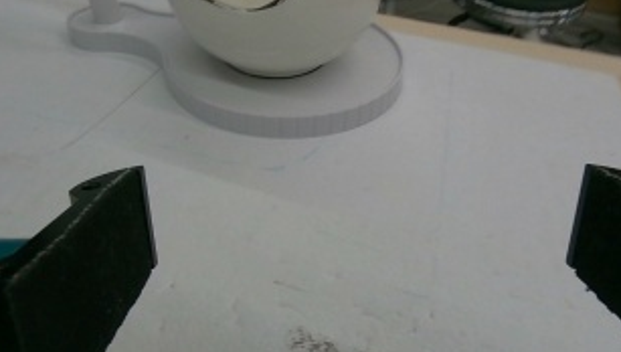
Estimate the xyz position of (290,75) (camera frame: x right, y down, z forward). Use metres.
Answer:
(-0.013, -0.063, 0.273)

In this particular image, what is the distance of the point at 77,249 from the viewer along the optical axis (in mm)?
67

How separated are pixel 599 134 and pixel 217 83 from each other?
24.6cm

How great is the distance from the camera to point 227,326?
174 mm

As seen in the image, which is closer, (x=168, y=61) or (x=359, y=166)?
(x=359, y=166)

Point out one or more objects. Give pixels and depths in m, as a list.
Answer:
- bowl [276, 7]: 0.222 m

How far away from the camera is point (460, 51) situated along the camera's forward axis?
357 mm

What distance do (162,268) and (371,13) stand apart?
0.602 feet

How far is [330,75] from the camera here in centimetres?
28.4

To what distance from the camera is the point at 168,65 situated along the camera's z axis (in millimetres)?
289

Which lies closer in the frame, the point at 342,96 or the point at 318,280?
the point at 318,280

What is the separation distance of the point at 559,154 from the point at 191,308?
8.84 inches

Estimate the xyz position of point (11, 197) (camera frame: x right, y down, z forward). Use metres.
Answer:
(-0.148, 0.010, 0.217)

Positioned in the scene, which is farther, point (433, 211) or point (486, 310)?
point (433, 211)

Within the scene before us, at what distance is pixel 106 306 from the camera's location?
0.244 ft

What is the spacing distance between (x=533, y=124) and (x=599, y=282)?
225mm

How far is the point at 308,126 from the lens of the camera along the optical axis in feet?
0.846

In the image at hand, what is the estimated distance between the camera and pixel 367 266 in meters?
0.198
